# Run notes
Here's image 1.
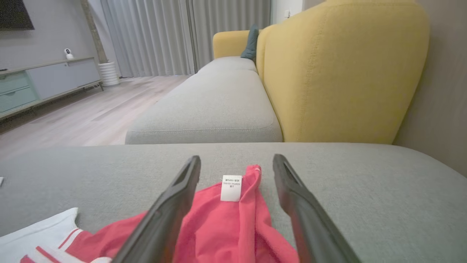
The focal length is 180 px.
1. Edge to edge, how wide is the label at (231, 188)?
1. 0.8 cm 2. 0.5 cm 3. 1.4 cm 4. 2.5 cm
4
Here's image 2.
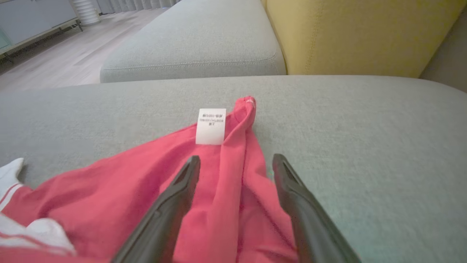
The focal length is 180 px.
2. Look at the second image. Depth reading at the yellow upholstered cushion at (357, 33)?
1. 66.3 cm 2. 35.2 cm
2
